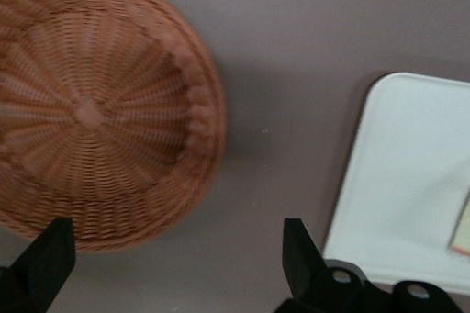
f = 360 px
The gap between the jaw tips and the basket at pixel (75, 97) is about twenty-seven centimetres.
